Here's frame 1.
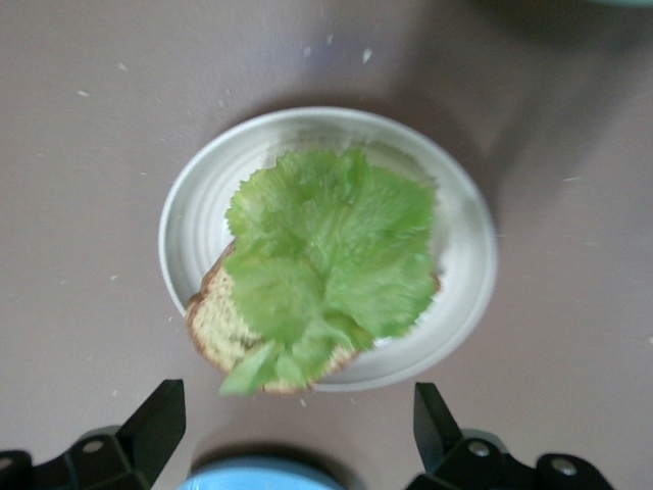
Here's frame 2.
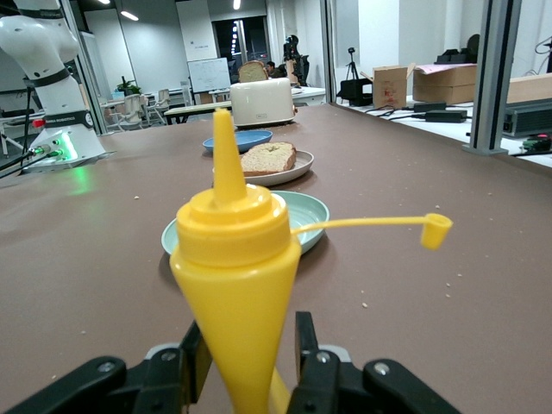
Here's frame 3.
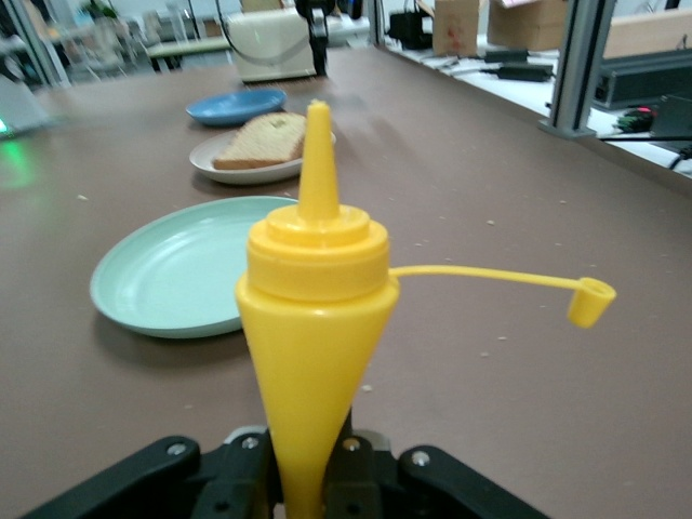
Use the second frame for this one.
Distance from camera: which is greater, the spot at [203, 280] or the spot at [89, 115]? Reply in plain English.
Probably the spot at [89, 115].
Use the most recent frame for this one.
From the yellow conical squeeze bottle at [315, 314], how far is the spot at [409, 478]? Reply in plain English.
Best guess: 4.9 centimetres.
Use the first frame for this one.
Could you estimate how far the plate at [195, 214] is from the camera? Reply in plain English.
Somewhere near 23.4 centimetres.
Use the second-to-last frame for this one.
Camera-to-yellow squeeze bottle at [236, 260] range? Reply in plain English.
9.7 centimetres.
